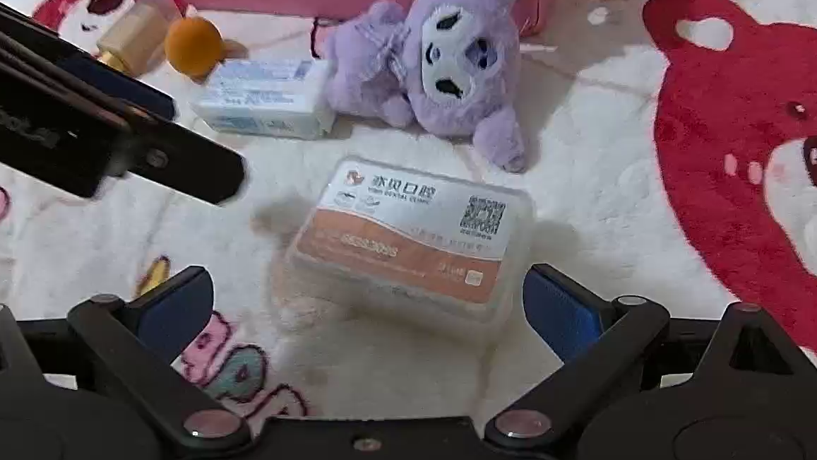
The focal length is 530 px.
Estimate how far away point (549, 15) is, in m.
0.298
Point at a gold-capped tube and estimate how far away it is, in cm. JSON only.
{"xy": [133, 35], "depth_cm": 36.2}
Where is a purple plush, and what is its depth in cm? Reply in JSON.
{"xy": [443, 49], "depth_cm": 24.5}
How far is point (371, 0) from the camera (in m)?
0.315
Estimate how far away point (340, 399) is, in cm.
19.2
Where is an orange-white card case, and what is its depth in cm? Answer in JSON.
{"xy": [414, 246], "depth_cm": 19.6}
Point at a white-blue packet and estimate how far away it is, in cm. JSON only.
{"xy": [267, 99], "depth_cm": 28.4}
